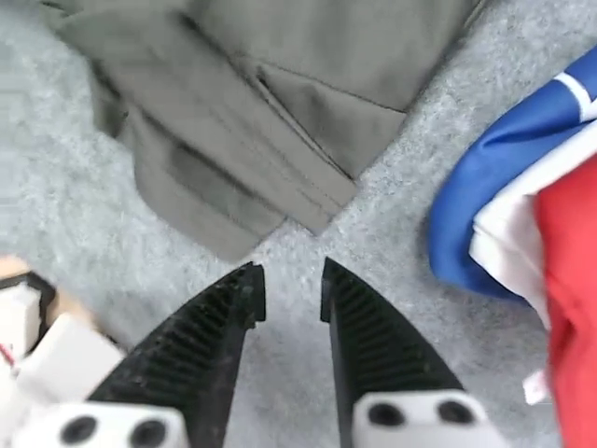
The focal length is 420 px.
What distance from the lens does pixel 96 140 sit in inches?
7.11

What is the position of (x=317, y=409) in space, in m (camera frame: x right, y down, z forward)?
(0.014, 0.112, 0.249)

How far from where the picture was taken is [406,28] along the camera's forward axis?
0.174 meters

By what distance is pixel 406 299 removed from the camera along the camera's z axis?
0.225m

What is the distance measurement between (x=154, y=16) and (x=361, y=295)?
0.431 feet

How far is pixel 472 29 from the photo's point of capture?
17.6 centimetres

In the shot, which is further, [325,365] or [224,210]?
[325,365]

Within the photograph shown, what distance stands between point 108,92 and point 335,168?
0.331 ft

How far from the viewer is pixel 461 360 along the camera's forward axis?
244mm

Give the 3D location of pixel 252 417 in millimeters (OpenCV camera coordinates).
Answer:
(-24, 116, 247)

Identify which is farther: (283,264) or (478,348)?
(478,348)

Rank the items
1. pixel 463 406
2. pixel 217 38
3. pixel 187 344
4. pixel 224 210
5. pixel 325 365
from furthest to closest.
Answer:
pixel 325 365, pixel 224 210, pixel 217 38, pixel 187 344, pixel 463 406

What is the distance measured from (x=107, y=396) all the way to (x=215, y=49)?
0.135 meters

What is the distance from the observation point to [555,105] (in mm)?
170

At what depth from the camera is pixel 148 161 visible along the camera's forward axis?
0.186 m

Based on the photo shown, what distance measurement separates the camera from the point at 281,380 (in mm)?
238

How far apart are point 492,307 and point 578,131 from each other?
0.349 ft

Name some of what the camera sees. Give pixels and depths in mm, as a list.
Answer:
- grey table (373, 233): 208 mm
